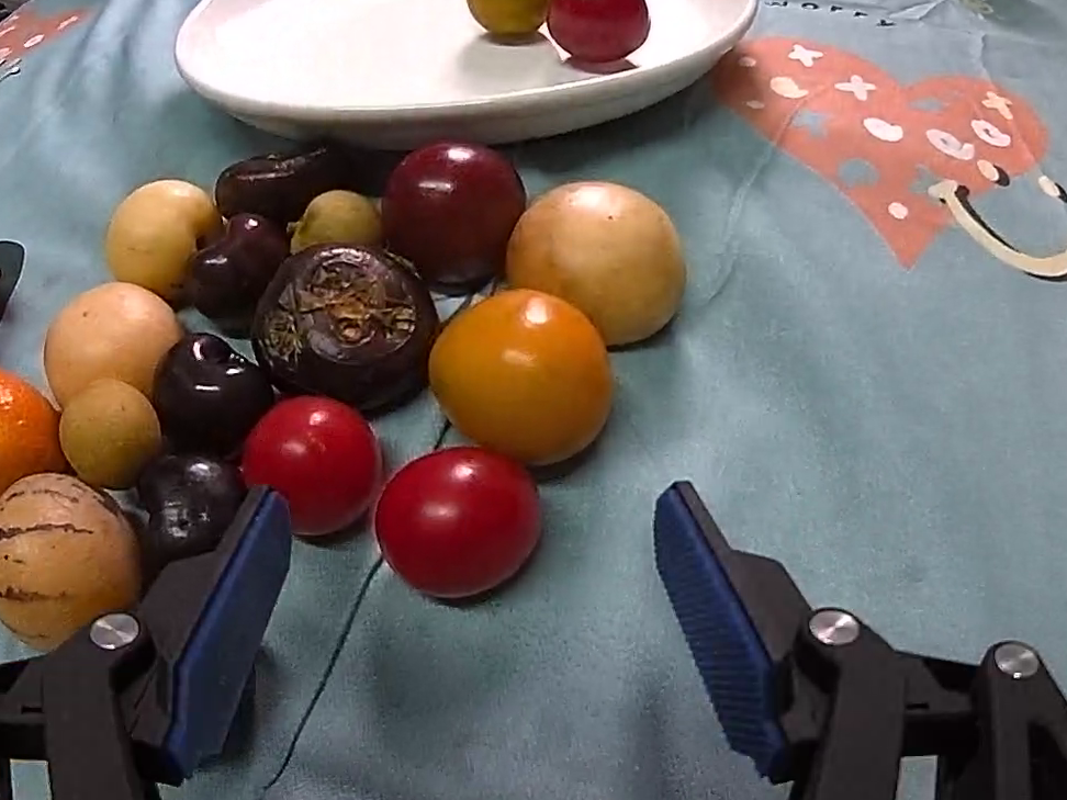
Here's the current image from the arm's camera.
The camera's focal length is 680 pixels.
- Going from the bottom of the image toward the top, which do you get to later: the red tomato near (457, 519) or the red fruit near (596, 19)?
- The red fruit
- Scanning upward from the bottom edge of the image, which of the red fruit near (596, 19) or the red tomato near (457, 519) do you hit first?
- The red tomato
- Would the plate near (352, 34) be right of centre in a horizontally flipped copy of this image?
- Yes
